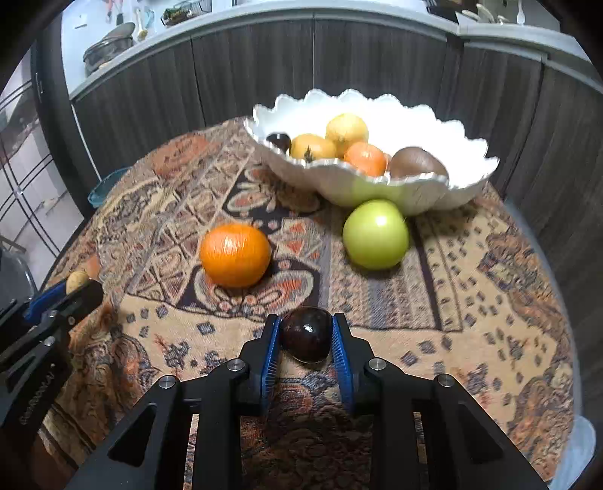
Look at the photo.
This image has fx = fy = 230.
* **dist the kiwi near [414, 161] to the white scalloped bowl near [463, 192]:** 2.2 inches
* **3D distance between the spot at pixel [421, 386] and the dark purple plum near [307, 333]:** 2.3 inches
* **which nearer the kiwi near [414, 161] or the green apple near [375, 234]:** the green apple
* **the lemon near [347, 130] distance from lens:** 8.9 inches
* **depth order the dark purple plum near [307, 333] vs the white scalloped bowl near [463, 192] - farther:** the white scalloped bowl
* **excess range of the spot at pixel [466, 279] relative to the spot at pixel [246, 359]:** 2.9 inches
